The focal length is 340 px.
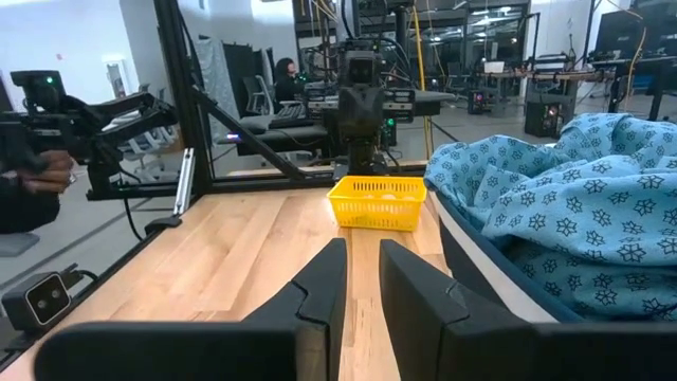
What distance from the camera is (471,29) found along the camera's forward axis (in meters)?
5.099

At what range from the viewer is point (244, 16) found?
513.7cm

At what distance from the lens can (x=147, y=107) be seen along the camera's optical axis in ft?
2.407

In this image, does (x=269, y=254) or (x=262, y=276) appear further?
(x=269, y=254)

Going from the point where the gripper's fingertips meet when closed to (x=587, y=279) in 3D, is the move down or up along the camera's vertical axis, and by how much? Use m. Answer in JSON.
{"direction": "down", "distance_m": 0.028}

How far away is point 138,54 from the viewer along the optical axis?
436.4 cm

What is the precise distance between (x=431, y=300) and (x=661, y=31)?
17.097 ft

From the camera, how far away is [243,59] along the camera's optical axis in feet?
17.945

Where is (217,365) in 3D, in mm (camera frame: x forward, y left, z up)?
(36, 12, -18)

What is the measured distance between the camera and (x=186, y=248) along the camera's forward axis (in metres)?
0.533

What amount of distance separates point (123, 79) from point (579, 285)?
5181 mm

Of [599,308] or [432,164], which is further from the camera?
[432,164]

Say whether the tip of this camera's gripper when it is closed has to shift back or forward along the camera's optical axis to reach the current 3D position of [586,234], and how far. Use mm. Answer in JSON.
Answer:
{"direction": "forward", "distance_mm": 63}

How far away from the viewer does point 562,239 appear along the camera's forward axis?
6.87 inches

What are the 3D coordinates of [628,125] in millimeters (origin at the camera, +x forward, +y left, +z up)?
(316, -273, 64)

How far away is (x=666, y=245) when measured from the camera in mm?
155

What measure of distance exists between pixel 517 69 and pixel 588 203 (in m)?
5.793

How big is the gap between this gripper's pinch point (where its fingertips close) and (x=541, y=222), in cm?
12.5

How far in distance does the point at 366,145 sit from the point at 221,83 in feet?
16.699

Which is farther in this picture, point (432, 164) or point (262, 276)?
point (262, 276)

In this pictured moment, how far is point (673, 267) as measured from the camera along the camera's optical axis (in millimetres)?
160

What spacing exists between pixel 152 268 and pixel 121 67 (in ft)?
15.663

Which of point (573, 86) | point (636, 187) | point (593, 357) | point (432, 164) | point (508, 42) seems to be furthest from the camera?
point (508, 42)

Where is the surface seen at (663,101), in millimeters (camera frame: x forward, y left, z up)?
(3849, -3708, 1050)

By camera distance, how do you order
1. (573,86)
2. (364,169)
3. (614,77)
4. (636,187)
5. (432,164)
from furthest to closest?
(573,86) → (614,77) → (364,169) → (432,164) → (636,187)

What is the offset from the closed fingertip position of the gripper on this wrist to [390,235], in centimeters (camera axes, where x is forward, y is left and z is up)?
(42.0, -7.4, -4.5)

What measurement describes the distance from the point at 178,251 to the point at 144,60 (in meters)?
4.858
